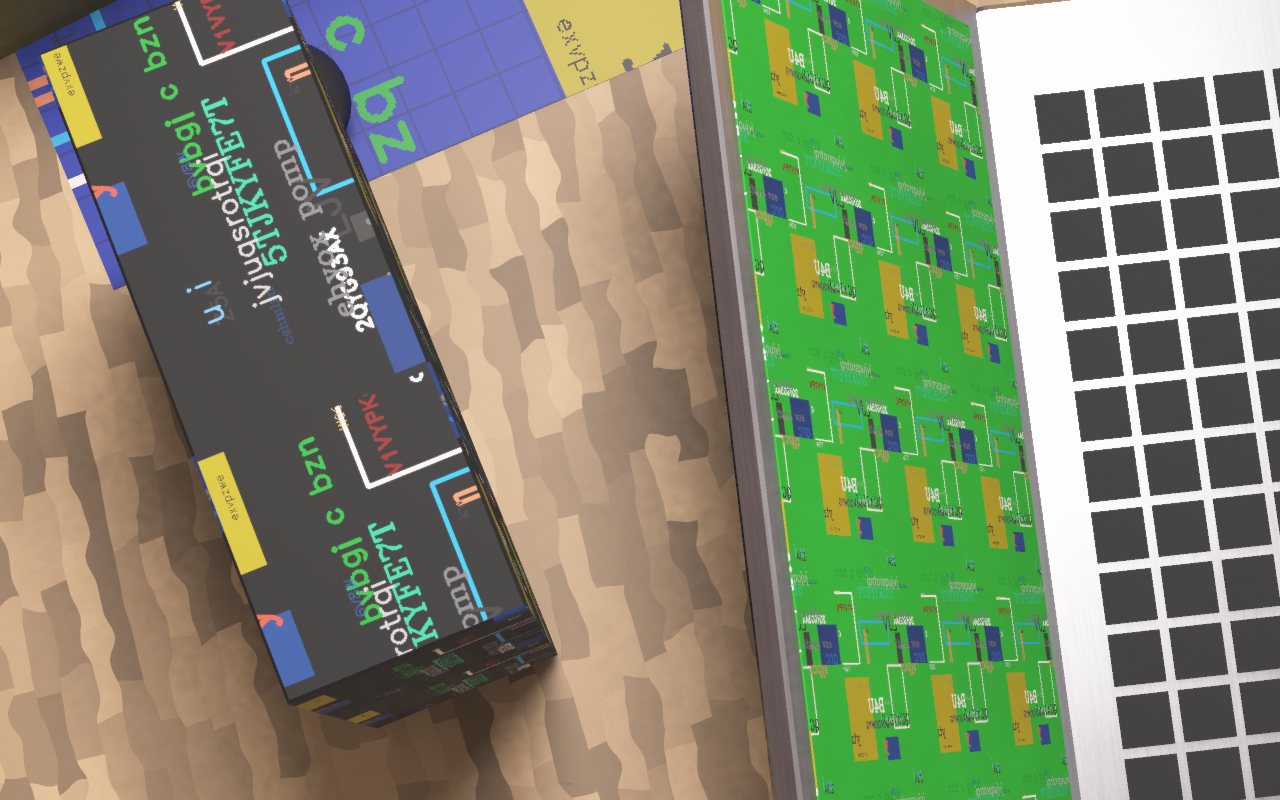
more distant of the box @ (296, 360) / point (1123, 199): point (1123, 199)
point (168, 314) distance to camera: 25.6 inches
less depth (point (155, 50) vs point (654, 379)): point (155, 50)
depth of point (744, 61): 27.5 inches
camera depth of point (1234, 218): 33.7 inches
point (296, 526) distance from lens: 25.3 inches
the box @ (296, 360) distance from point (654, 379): 9.1 inches
